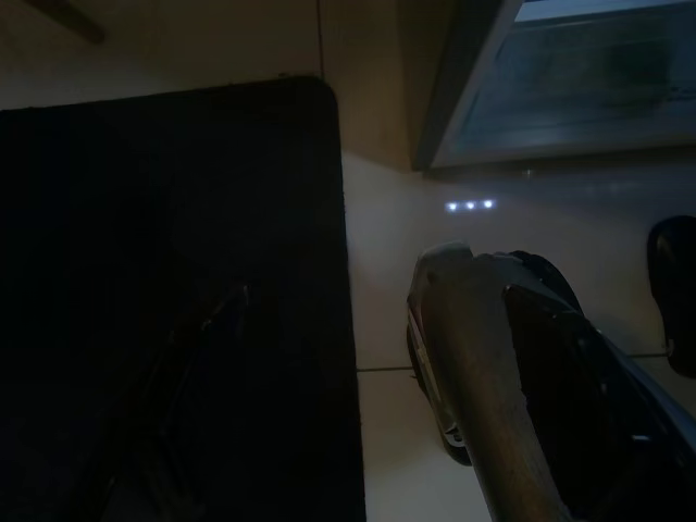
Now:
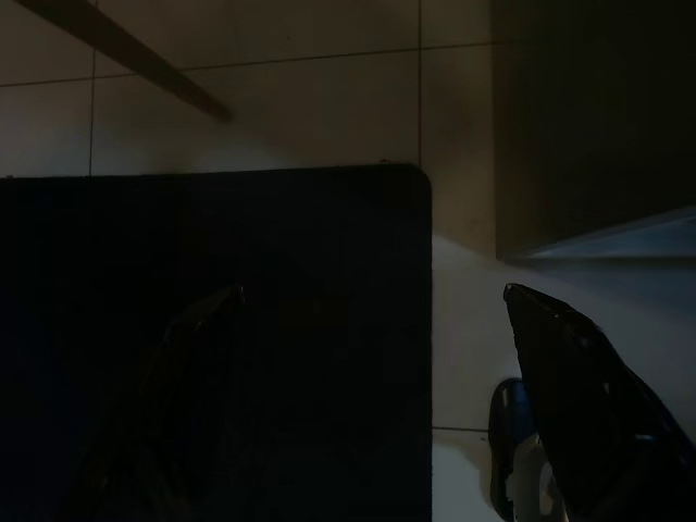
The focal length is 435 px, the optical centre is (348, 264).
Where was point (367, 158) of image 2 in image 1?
[262, 72]
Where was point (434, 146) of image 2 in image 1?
[337, 53]
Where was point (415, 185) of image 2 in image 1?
[319, 99]
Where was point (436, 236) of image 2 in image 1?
[346, 154]
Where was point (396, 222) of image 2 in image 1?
[300, 142]
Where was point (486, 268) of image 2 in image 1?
[403, 185]
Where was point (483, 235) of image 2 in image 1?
[397, 149]
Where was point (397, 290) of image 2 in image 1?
[306, 219]
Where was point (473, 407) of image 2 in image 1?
[399, 342]
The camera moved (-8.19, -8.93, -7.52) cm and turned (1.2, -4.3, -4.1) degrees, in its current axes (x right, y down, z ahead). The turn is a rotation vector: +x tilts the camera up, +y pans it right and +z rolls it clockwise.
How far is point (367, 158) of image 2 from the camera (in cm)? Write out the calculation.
Same point in image 1: (262, 72)
Lens distortion: small
Corrected for the turn = (262, 72) rotated by (-1.2, 4.3, 4.1) degrees = (309, 80)
Parallax in y = 80 − 158 = -78 px
Pixels from centre = 80 − 264 = -184 px
Depth = (focal length × move down − pixels from centre × move ahead) ÷ parallax = (435 × (-8.93) − (-184) × (-7.52)) ÷ (-78) = (-3884.55 − 1383.68) ÷ (-78) = -5268.23 ÷ (-78) = 67.5 cm
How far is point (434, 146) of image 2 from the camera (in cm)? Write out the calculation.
Same point in image 1: (337, 53)
Lens distortion: small
Corrected for the turn = (337, 53) rotated by (-1.2, 4.3, 4.1) degrees = (384, 65)
Parallax in y = 65 − 146 = -81 px
Pixels from centre = 65 − 264 = -199 px
Depth = (focal length × move down − pixels from centre × move ahead) ÷ parallax = (435 × (-8.93) − (-199) × (-7.52)) ÷ (-81) = (-3884.55 − 1496.48) ÷ (-81) = -5381.03 ÷ (-81) = 66.4 cm
